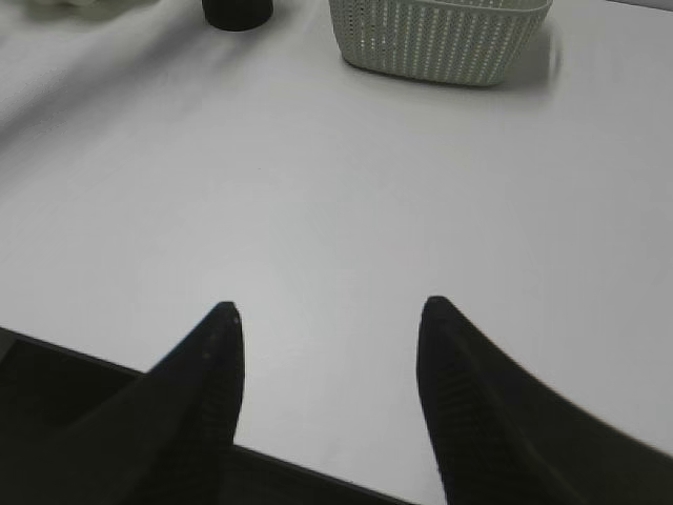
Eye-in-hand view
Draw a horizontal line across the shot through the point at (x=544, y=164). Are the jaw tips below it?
Yes

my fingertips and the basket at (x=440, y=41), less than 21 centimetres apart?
No

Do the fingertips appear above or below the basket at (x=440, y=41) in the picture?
Below

